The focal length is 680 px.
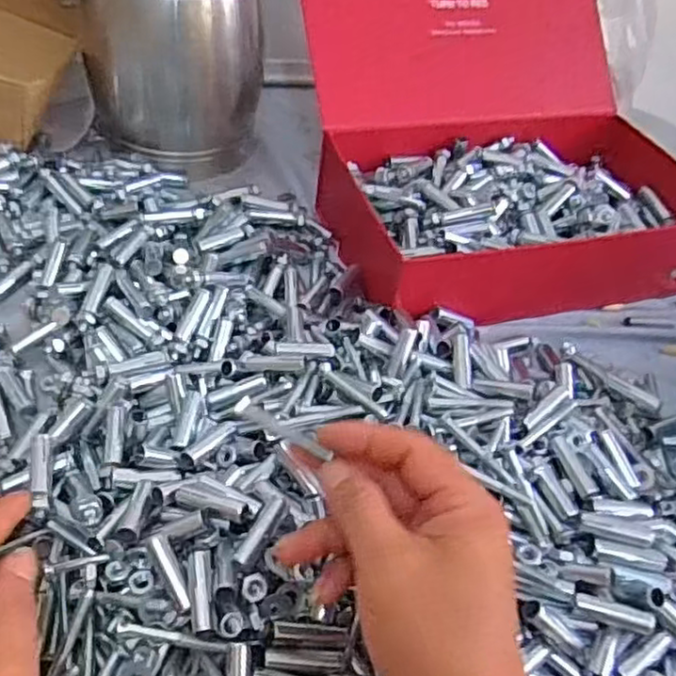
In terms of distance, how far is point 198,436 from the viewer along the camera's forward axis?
40.6 centimetres

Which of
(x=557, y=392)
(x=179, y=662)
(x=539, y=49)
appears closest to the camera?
(x=179, y=662)

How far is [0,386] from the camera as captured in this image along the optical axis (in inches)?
17.04

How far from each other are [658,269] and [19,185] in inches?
21.69

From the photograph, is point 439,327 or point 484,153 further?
point 484,153

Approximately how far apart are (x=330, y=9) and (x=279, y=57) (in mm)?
205

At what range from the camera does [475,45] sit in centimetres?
64.0

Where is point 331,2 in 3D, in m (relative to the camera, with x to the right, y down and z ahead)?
(-0.006, -0.288, 0.606)

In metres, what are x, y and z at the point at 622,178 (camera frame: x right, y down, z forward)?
(0.265, -0.148, 0.662)

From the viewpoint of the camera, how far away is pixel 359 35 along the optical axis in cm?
61.2

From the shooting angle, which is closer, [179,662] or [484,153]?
[179,662]

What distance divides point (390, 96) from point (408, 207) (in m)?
0.120

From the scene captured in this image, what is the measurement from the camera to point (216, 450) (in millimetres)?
400

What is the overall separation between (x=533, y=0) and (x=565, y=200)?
0.212m

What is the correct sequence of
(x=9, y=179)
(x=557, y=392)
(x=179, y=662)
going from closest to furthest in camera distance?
(x=179, y=662), (x=557, y=392), (x=9, y=179)

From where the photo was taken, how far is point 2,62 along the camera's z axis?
0.643 metres

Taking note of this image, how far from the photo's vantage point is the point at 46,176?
582 millimetres

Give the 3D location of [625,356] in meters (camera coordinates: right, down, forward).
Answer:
(0.224, 0.015, 0.544)

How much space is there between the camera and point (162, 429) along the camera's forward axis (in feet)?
1.347

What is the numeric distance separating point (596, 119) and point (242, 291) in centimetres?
39.2

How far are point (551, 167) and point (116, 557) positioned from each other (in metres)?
0.500

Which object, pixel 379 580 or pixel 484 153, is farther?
pixel 484 153

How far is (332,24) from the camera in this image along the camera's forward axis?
0.604 m
